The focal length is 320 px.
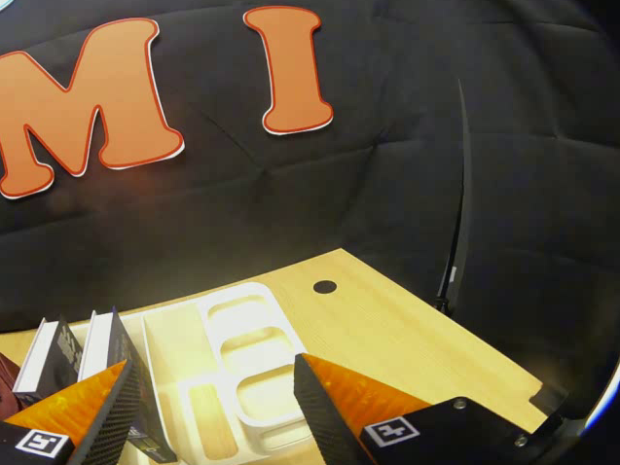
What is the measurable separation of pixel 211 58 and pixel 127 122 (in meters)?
0.19

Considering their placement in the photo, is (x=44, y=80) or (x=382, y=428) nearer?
(x=382, y=428)

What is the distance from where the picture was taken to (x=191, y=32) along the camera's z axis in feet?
1.32

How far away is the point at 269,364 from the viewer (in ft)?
1.09

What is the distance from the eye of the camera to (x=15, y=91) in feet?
0.94

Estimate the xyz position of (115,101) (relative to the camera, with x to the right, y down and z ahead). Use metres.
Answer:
(-0.299, -0.250, 0.395)

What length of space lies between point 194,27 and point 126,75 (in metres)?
0.15

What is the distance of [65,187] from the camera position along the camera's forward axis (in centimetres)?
41.6

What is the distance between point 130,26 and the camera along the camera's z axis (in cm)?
34.4

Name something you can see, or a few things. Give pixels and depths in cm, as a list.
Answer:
- bookshelf (251, 346): 36.3 cm

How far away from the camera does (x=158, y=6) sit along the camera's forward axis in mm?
349

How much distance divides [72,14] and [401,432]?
2.132 ft

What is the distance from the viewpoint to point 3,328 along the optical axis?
1.489 ft

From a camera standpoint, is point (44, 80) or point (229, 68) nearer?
point (44, 80)

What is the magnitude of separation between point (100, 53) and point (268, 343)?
0.56 meters

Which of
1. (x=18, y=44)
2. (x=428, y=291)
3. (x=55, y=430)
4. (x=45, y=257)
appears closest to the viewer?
(x=55, y=430)

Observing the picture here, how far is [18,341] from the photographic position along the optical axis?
0.46 meters

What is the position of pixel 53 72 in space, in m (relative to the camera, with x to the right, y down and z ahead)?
(-0.382, -0.307, 0.311)
